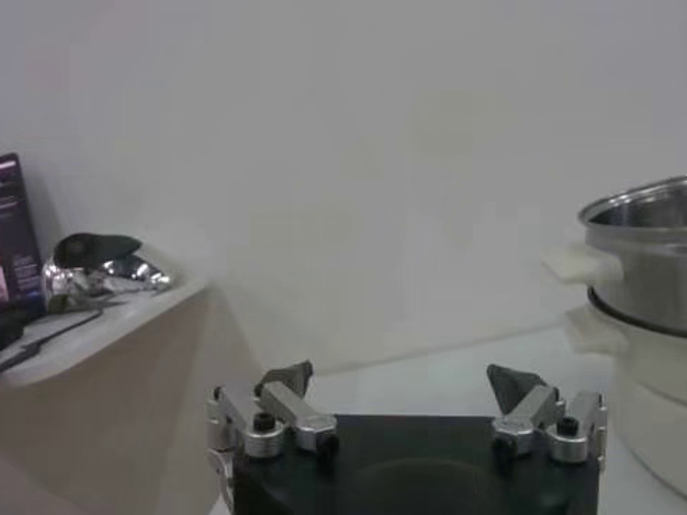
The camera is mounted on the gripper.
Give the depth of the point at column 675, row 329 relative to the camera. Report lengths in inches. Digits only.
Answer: 11.2
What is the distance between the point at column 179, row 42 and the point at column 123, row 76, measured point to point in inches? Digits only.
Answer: 3.7
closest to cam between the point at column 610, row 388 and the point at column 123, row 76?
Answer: point at column 610, row 388
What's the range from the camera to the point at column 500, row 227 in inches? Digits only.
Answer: 25.2
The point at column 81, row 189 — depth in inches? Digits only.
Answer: 28.3
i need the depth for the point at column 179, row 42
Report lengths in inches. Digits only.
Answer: 26.0
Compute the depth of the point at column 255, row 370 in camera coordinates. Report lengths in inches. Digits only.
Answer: 29.2
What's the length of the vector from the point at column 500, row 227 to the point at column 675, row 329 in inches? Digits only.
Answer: 14.4
